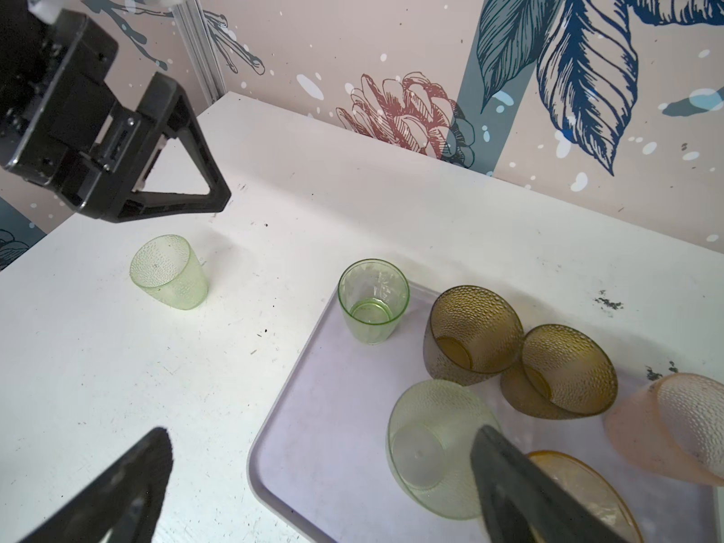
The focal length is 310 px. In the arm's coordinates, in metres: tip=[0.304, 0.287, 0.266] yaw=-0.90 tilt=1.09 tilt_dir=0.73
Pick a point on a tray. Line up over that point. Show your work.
Tray: at (319, 473)
Where the gripper would land: (346, 479)
Offset right in the picture ≈ -0.027 m
Offset up in the picture ≈ 0.005 m
Picture right, in the arm's axes = (cos(yaw), sin(yaw)) = (cos(-0.90), sin(-0.90)) = (0.622, -0.783)
Picture up, in the arm's axes = (-sin(yaw), cos(yaw)) = (0.783, 0.622)
Move = offset right × picture right + offset up × picture up = -0.027 × (0.622, -0.783) + 0.005 × (0.783, 0.622) = (-0.013, 0.024) m
Goal = tip + move = (0.304, 0.287) + (-0.013, 0.024) = (0.291, 0.311) m
Length of the move = √((-0.013)² + 0.024²) = 0.027 m
Lined up before the move (within 0.02 m)? 0.027 ≥ 0.02, so no
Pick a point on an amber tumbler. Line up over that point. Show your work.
Amber tumbler: at (473, 334)
Where the gripper would land: (346, 479)
Offset right in the picture ≈ 0.142 m
Offset up in the picture ≈ 0.120 m
Picture right, in the arm's axes = (cos(yaw), sin(yaw)) = (cos(-0.90), sin(-0.90)) = (0.622, -0.783)
Picture up, in the arm's axes = (-sin(yaw), cos(yaw)) = (0.783, 0.622)
Move = offset right × picture right + offset up × picture up = 0.142 × (0.622, -0.783) + 0.120 × (0.783, 0.622) = (0.182, -0.037) m
Goal = tip + move = (0.304, 0.287) + (0.182, -0.037) = (0.486, 0.250) m
Length of the move = √(0.182² + (-0.037)²) = 0.186 m
Lined up before the move (within 0.02 m)? 0.186 ≥ 0.02, so no
